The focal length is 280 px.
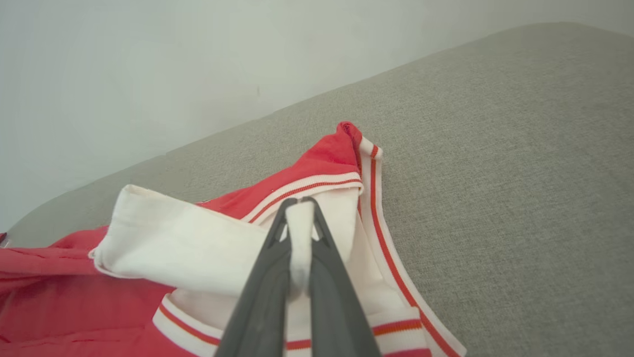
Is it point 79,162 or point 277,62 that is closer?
point 277,62

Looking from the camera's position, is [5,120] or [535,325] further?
[5,120]

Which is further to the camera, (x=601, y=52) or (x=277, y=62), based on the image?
(x=277, y=62)

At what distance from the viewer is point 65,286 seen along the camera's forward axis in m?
0.213

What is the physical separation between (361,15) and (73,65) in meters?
0.577

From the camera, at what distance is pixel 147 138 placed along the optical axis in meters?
0.638

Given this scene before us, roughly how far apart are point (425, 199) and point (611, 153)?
11.3 centimetres

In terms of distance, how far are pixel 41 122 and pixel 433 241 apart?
857 mm

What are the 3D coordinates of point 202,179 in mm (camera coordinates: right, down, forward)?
(-129, 1, 308)

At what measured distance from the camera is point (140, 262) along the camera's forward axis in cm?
13.4

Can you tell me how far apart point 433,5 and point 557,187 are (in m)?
0.462

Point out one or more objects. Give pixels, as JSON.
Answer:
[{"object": "white cloth", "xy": [298, 222]}]

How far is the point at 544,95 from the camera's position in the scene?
0.226 meters

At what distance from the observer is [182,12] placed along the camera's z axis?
501 millimetres

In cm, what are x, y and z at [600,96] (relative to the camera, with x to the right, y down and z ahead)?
(21.2, -6.2, 20.5)

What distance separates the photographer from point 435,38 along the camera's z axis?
52.6 centimetres

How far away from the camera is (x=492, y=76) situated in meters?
0.275

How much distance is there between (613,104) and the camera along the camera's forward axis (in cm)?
19.5
